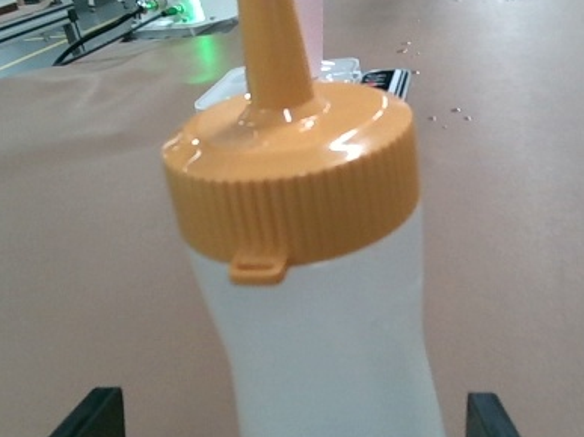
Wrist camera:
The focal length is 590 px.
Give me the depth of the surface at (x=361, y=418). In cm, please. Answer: Approximately 12.6 cm.
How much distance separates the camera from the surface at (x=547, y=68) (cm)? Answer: Approximately 61.1 cm.
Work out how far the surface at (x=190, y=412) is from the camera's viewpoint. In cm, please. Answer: Approximately 27.1 cm.
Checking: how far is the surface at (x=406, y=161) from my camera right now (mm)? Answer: Approximately 105 mm.
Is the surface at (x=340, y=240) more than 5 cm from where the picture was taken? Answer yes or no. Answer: Yes.
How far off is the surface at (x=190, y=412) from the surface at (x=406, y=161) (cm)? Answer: Approximately 20.3 cm.
